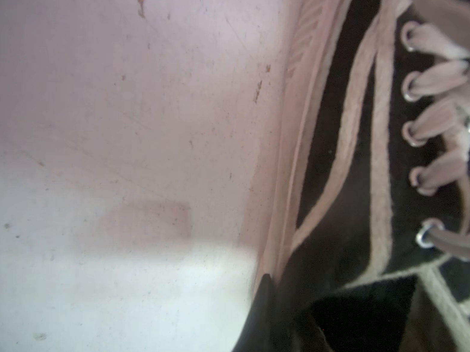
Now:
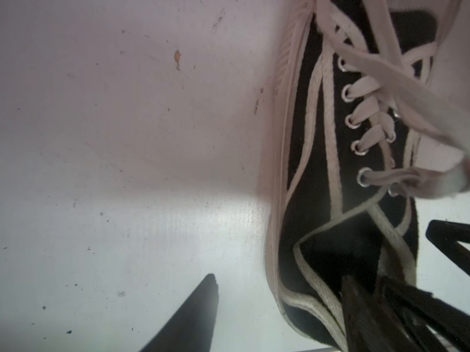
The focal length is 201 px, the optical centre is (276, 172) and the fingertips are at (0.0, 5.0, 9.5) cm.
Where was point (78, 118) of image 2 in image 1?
out of view
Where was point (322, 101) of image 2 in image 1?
[372, 93]
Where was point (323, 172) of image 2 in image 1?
[362, 212]
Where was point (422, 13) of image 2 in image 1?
out of view
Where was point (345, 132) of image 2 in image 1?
[402, 150]
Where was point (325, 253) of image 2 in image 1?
[345, 317]
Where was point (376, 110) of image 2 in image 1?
[454, 122]
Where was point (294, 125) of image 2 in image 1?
[318, 126]
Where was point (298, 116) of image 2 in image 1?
[327, 113]
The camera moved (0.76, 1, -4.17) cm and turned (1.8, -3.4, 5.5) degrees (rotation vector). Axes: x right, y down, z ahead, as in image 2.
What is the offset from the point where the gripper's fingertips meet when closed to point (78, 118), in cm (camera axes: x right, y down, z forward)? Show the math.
Match in image 1: out of view, so can't triangulate
Estimated depth ≈ 12.4 cm
Right of the camera ≈ -12.2 cm
Down from the camera ≈ -3.1 cm
From the fingertips = (right, down, depth) − fingertips = (-12.2, -3.1, 12.4) − (0.0, 5.0, 9.5) = (-12.2, -8.1, 2.9) cm
Would the fingertips close on that exact spot? no
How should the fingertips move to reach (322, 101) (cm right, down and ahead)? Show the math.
Match in image 1: (372, 93)
Lens distortion: small
With the camera's turn undone = (372, 93) rotated by (-1.8, 3.4, -5.5) degrees = (378, 88)
Shift in x = 378 − 322 = 56 px
Pixels from centre = 378 − 276 = 102 px
Depth = (focal length × move right − pixels from centre × move ahead) / shift = (201 × 0.76 − 102 × (-4.17)) / 56 = (152.76 − (-425.34)) / 56 = 578.1 / 56 = 10.3 cm
Right of the camera ≈ 2.4 cm
Down from the camera ≈ -3.4 cm
From the fingertips = (right, down, depth) − fingertips = (2.4, -3.4, 10.3) − (0.0, 5.0, 9.5) = (2.4, -8.4, 0.8) cm
Would the fingertips close on that exact spot? no
